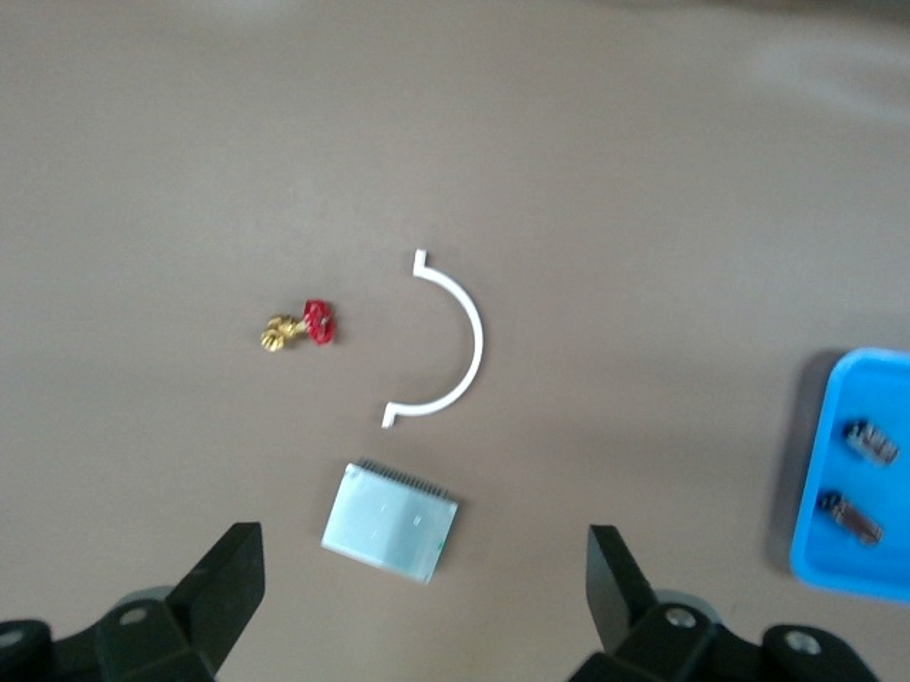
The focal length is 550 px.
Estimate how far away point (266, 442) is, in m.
0.651
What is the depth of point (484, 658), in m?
0.659
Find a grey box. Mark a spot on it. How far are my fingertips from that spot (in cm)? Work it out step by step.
Where the fingertips would meet: at (424, 555), depth ≈ 16.4 cm
Grey box: at (388, 522), depth ≈ 61.2 cm
Ahead = object depth − fingertip depth = 61.2 − 16.4 = 44.8 cm
Right of the fingertips ≈ -6.8 cm
Down from the fingertips ≈ 13.3 cm
Distance = √(ahead² + right² + down²) = √(44.8² + (-6.8)² + 13.3²) = 47.2 cm
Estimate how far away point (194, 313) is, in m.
0.641
